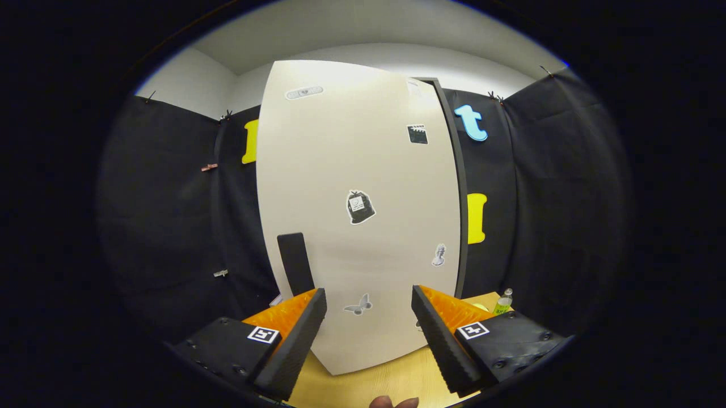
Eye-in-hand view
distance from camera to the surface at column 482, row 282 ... 0.995 m.
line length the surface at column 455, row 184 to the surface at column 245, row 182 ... 0.928 m.
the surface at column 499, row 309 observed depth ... 0.471 m.
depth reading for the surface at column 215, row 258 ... 0.727 m.
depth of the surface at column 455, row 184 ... 0.334 m.
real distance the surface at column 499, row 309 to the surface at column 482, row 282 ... 0.604 m.
